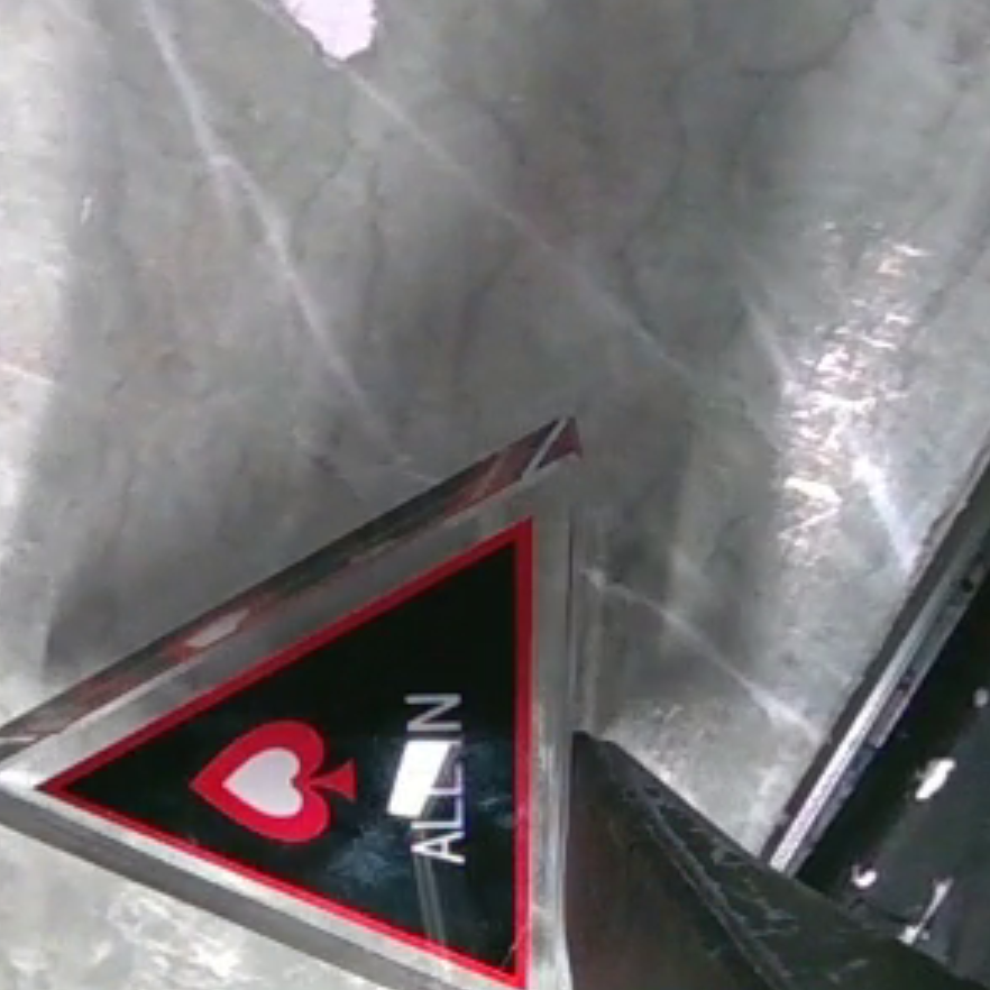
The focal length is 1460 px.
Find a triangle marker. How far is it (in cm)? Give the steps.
Location: (301, 766)
Opposite edges: (13, 721), (565, 734)
Span in pixels = √((565 − 13)² + (734 − 721)²) = 552 px
Real span ≈ 5.6 cm
Depth = focal length × real span / span in pixels = 1460 × 5.6 / 552 = 14.8 cm
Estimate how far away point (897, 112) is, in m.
0.125
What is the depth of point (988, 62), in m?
0.122
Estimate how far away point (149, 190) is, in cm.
13.7
